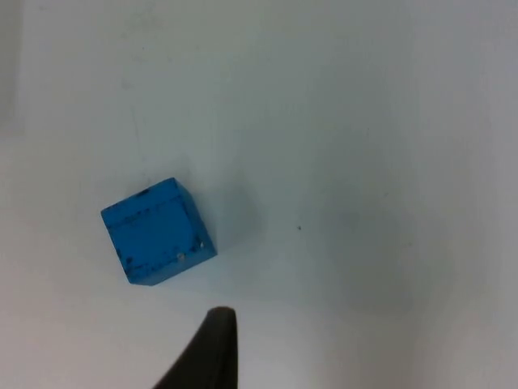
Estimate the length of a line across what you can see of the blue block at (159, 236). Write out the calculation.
Real size ~ 6.1 cm
Endpoints: (138, 193), (177, 274)
Size in pixels = sqrt((177 - 138)**2 + (274 - 193)**2) = 90 px
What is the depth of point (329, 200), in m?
0.346
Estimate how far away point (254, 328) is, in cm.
33.3
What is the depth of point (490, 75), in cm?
35.4
